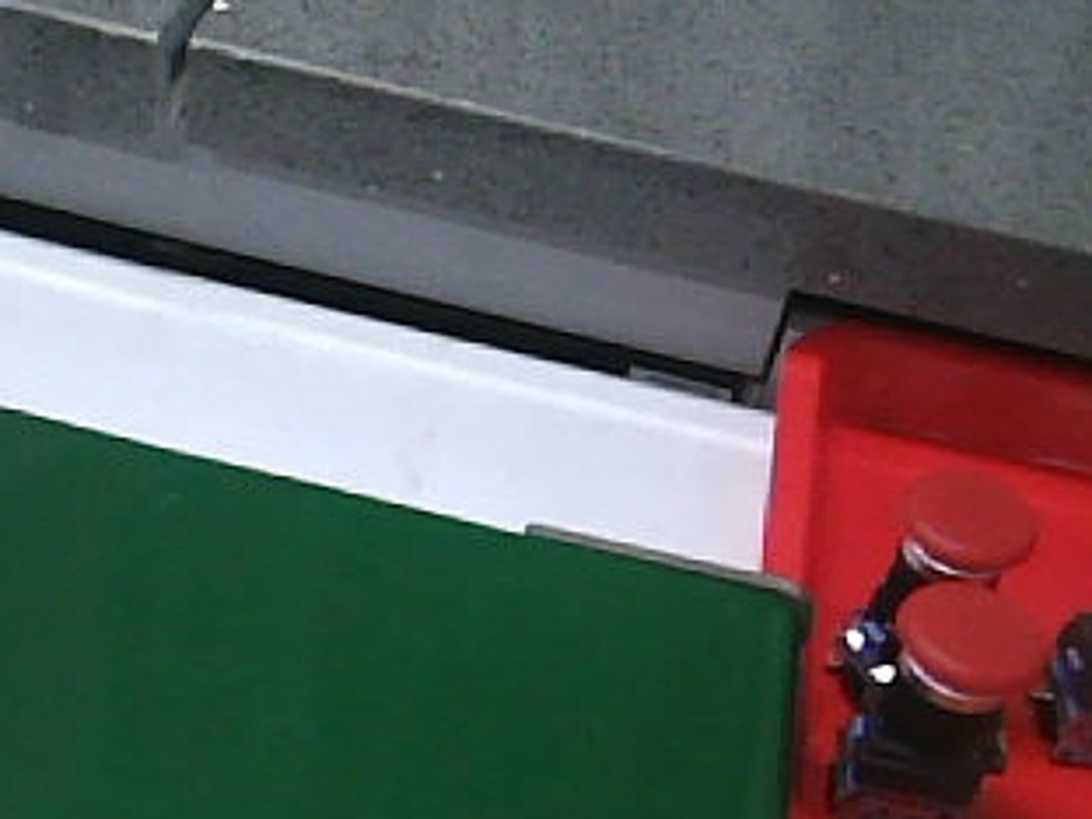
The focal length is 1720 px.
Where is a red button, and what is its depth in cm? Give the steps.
Location: (967, 519)
Edges: (904, 523), (1037, 523)
Size in the image = 1037 - 904 = 133 px
Real size ≈ 3.6 cm
Depth = focal length * real size / size in the image = 1720 * 3.6 / 133 = 46.6 cm
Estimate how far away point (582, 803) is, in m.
0.400
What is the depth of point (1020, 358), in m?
0.595
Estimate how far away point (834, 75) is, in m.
0.611
